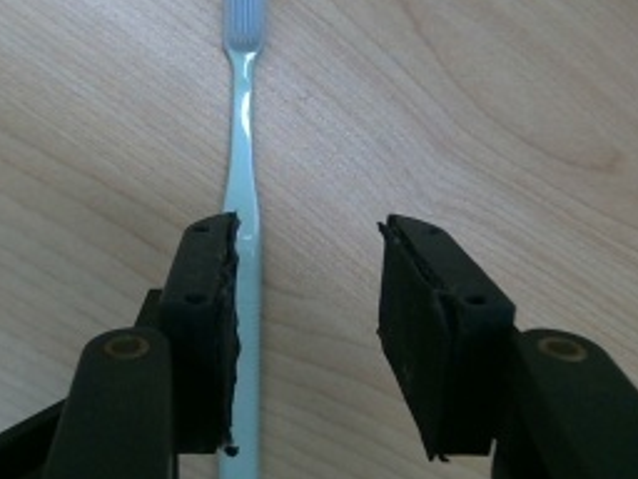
(1) Which is nearer in depth, pixel (262, 360) or pixel (444, 380)?
1) pixel (262, 360)
2) pixel (444, 380)
Solution: 2
(2) pixel (492, 210) vs the toothbrush at (240, 160), which is further away
1) the toothbrush at (240, 160)
2) pixel (492, 210)
Solution: 2
(3) Tell me if pixel (571, 245) is farther away than pixel (88, 88).
1) No
2) Yes
Solution: 2
(4) Please estimate how far the toothbrush at (240, 160) lies from pixel (262, 360).
1) 3 centimeters
2) 24 centimeters
3) 12 centimeters
4) 6 centimeters
Solution: 4
(5) From where this photo was taken, how far away is pixel (552, 51)?
1) 31 centimeters
2) 18 centimeters
3) 6 centimeters
4) 11 centimeters
Solution: 2
(6) Range to pixel (290, 397)?
1) 40 centimeters
2) 27 centimeters
3) 18 centimeters
4) 12 centimeters
Solution: 3
(7) Q: distance between pixel (571, 245) and pixel (88, 88)?
1) 10 centimeters
2) 16 centimeters
3) 26 centimeters
Solution: 2
